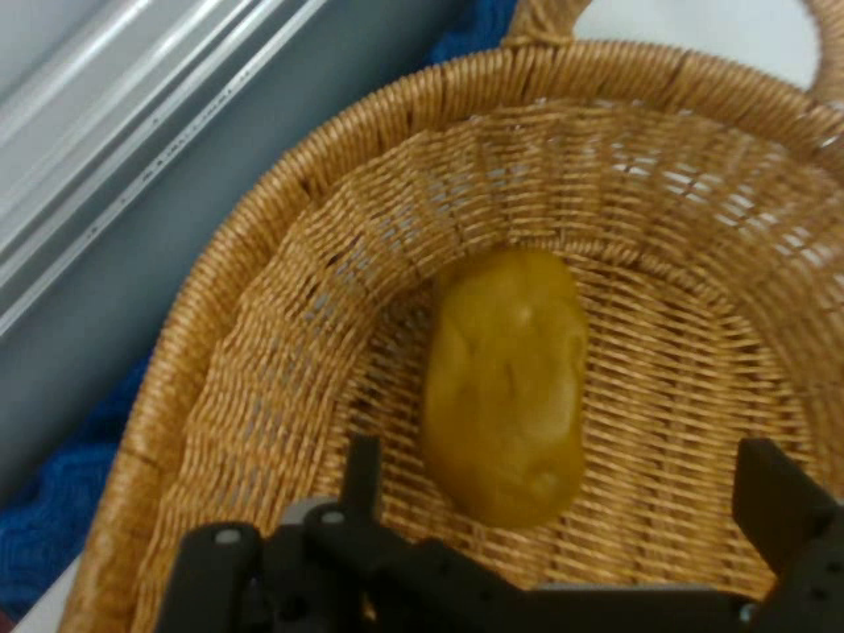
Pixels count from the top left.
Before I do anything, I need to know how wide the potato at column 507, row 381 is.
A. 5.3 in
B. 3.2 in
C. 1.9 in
C
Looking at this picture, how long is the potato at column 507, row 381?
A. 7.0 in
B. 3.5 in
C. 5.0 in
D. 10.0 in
B
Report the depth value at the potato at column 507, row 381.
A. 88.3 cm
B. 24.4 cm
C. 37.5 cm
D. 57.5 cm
B
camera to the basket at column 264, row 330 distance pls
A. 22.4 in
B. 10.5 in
B
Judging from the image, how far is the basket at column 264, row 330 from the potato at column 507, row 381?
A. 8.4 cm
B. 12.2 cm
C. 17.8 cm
A
